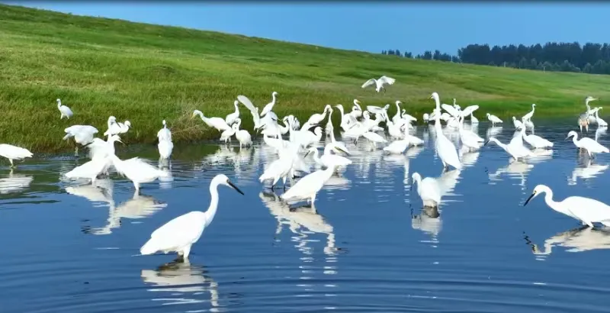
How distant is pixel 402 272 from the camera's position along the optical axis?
32.9 feet

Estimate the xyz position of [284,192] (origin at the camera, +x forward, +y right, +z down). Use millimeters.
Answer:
(16688, -402, 721)

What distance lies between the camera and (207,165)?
22016mm

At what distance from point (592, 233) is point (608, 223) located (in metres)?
0.36

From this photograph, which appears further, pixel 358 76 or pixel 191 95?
pixel 358 76

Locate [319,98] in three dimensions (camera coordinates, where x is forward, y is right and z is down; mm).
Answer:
(43969, 740, -3018)

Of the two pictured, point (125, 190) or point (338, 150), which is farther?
point (338, 150)

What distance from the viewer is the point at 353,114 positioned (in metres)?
33.1

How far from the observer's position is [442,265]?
34.0 ft

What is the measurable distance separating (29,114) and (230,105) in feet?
40.8

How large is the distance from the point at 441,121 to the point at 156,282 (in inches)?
1504

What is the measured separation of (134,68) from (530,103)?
28445 mm

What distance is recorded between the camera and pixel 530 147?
2867 cm

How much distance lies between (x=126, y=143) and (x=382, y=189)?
12.0 meters

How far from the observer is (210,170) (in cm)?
2069

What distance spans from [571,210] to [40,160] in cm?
1460

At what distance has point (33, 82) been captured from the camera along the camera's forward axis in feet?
127

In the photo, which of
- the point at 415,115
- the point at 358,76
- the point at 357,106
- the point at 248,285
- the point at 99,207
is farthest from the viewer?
the point at 358,76

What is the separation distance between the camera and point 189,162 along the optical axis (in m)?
22.6

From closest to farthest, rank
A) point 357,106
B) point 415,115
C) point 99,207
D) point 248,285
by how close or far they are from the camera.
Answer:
point 248,285 < point 99,207 < point 357,106 < point 415,115

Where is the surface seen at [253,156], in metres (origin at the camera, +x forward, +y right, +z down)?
(24.88, -1.53, -0.01)

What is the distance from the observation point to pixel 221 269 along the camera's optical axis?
408 inches
